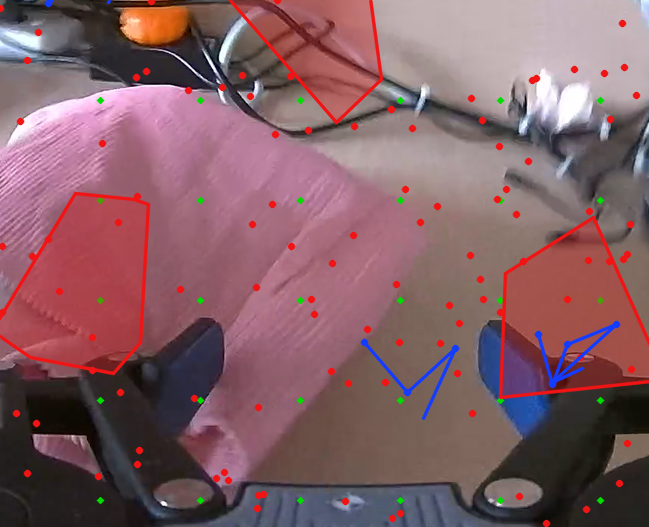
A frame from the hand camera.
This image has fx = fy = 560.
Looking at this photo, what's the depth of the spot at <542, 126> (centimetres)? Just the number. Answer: 42
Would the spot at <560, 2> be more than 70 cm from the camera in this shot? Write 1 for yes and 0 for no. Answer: 0
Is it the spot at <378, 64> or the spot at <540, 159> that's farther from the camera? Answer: spot at <378, 64>
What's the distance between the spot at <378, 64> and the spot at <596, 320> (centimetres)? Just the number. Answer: 29
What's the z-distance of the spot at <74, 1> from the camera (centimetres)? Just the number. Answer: 46
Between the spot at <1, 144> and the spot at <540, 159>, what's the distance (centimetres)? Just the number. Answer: 39
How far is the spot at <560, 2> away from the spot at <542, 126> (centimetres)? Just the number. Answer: 11
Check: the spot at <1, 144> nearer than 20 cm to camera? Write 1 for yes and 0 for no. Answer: 0
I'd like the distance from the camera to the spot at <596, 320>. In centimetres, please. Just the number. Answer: 28
